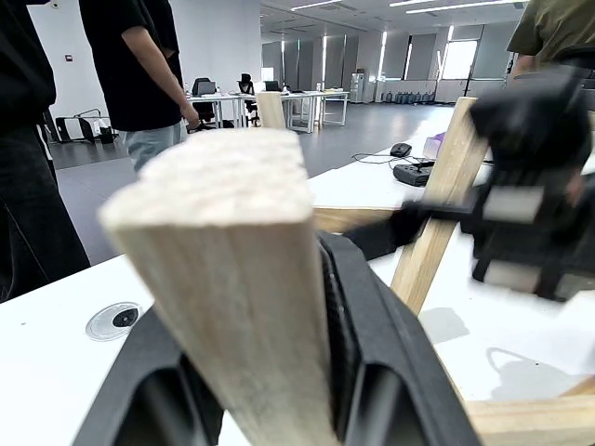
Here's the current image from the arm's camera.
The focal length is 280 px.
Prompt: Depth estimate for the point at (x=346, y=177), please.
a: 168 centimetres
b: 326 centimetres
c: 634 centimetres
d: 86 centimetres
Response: d: 86 centimetres

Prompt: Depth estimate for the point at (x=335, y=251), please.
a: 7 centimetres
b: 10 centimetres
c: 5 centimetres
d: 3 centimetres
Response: a: 7 centimetres

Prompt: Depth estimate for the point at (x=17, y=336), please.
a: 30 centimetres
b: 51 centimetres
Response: a: 30 centimetres

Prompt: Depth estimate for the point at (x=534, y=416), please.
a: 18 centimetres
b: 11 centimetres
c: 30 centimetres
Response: b: 11 centimetres

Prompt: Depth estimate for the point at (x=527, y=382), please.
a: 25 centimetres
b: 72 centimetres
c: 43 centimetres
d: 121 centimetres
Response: a: 25 centimetres

